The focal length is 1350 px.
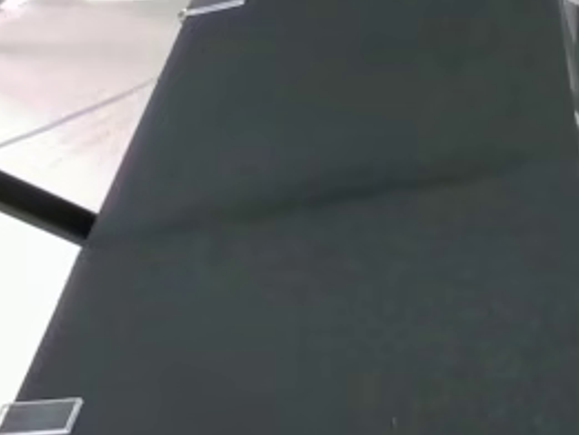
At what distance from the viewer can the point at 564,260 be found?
1.831ft

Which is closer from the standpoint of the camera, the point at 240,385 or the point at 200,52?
the point at 240,385

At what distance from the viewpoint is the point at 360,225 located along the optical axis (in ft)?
2.070

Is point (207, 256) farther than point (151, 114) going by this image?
No

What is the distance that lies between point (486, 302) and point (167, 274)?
0.590ft

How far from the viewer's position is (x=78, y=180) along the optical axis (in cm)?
239.5

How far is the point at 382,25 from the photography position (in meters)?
0.725

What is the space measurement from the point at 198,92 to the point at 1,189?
0.118 meters

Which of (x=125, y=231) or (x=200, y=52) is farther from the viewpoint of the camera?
(x=200, y=52)

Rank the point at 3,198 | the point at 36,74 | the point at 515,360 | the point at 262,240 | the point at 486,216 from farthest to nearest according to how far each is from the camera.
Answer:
the point at 36,74
the point at 3,198
the point at 262,240
the point at 486,216
the point at 515,360

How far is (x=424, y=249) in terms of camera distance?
601 mm

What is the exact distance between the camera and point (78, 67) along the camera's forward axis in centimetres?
264.8

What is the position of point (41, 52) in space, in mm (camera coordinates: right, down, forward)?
(-492, -332, 2752)

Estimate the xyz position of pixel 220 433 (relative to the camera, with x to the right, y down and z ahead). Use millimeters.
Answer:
(-28, 91, 589)

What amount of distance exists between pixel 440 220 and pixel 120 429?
0.553 ft

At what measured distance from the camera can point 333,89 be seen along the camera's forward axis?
2.321ft

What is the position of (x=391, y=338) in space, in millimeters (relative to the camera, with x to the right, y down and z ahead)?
(43, 51, 576)

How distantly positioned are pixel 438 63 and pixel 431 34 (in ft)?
0.079

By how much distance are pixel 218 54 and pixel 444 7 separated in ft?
0.468

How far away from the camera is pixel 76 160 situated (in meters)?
2.440

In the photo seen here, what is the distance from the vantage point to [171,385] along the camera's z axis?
2.040ft

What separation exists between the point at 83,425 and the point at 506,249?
0.208 metres

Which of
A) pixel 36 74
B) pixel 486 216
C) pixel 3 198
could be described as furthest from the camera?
pixel 36 74
